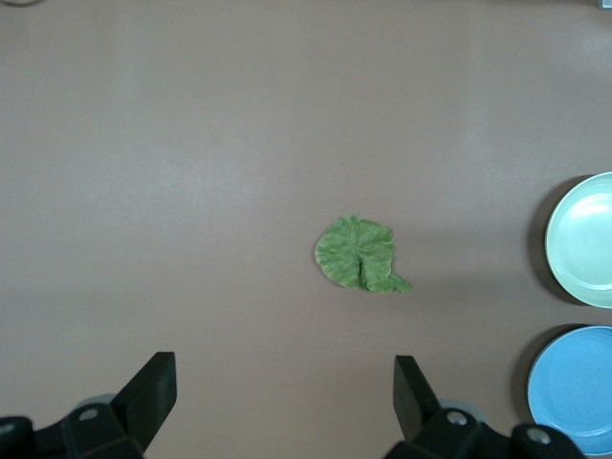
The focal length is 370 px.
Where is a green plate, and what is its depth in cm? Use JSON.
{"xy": [579, 231], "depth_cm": 54.2}
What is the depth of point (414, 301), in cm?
56.1
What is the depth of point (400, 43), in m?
0.54
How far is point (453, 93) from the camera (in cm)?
54.0
